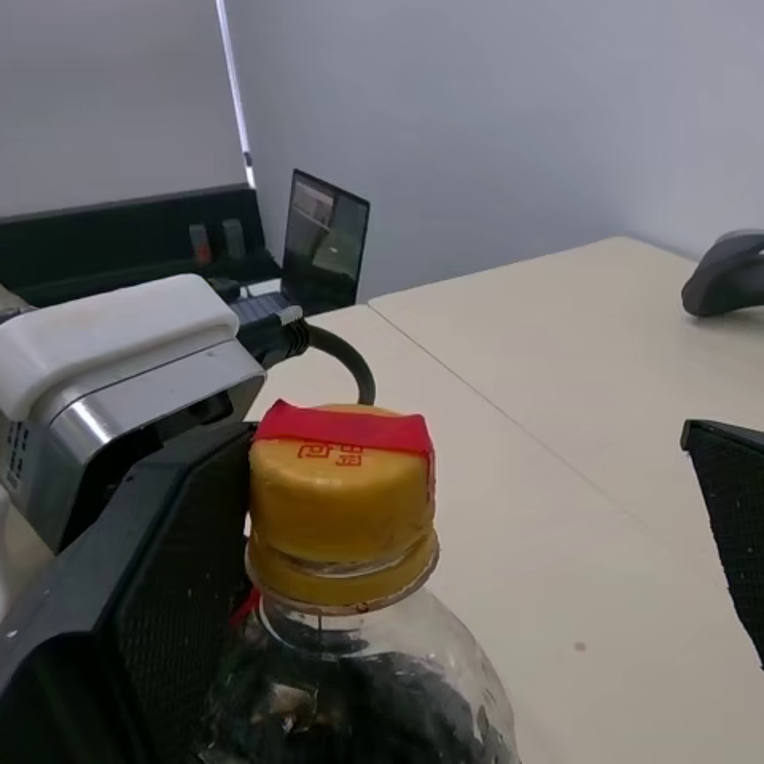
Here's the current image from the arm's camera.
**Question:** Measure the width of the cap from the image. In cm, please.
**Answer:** Approximately 2.7 cm.

